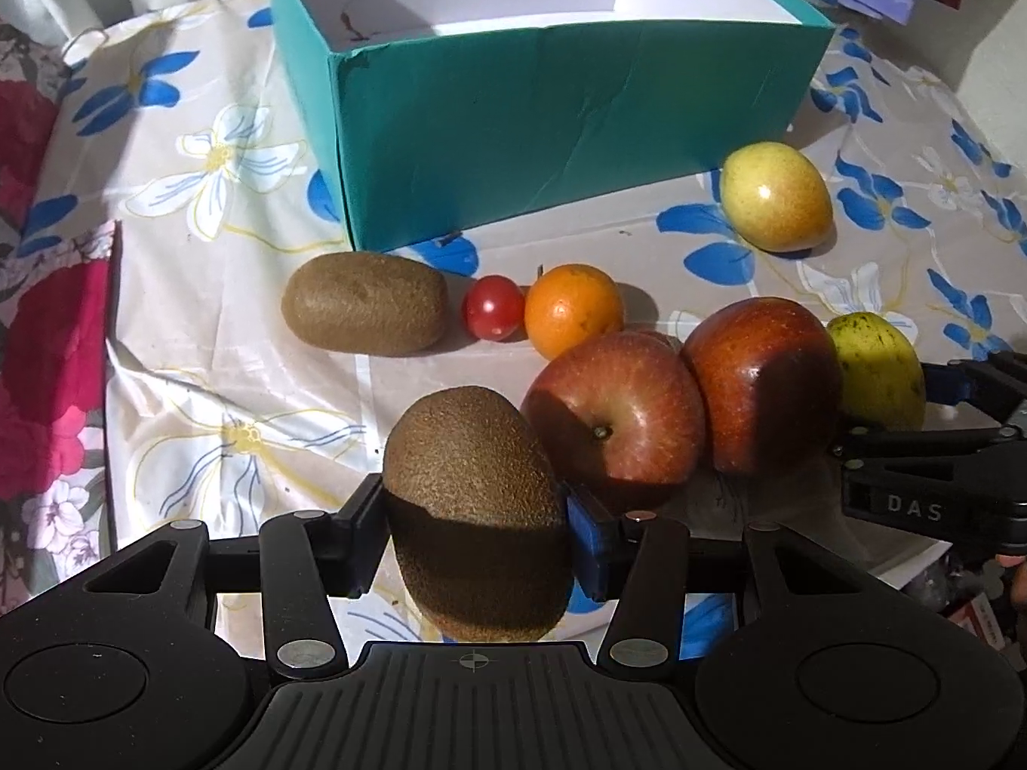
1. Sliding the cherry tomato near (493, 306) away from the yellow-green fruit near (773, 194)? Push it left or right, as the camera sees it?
left
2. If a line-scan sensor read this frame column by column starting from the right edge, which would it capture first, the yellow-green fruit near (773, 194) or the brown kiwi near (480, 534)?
the yellow-green fruit
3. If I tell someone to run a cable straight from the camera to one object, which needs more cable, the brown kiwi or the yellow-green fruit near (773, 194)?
the yellow-green fruit
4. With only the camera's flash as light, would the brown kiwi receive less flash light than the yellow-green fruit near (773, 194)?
no
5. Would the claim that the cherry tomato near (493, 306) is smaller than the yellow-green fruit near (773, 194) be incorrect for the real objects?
no
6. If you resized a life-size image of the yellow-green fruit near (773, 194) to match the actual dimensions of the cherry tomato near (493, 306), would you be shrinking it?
yes
